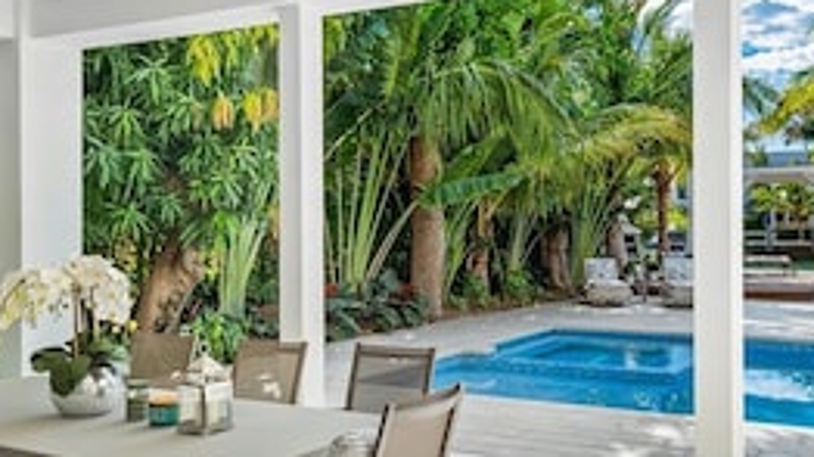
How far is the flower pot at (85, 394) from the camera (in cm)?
355.6
